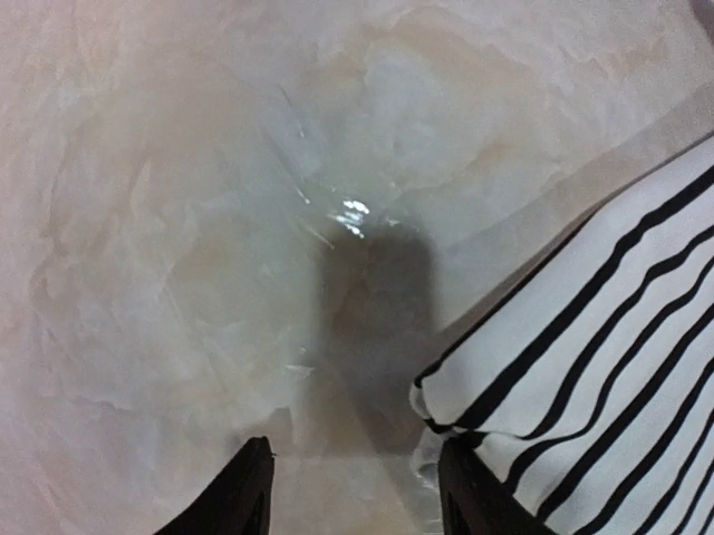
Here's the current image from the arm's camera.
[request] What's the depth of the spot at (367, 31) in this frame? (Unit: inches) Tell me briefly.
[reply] Approximately 4.7 inches.
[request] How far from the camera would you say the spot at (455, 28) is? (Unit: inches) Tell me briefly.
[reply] Roughly 4.7 inches.
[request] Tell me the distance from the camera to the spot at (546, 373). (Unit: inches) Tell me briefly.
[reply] Around 3.7 inches.
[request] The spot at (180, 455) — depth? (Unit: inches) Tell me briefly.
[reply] Looks like 4.7 inches.
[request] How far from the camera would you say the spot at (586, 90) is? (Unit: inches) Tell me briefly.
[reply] Estimated at 4.7 inches.
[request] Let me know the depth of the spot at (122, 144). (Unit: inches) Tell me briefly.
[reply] Around 4.7 inches.
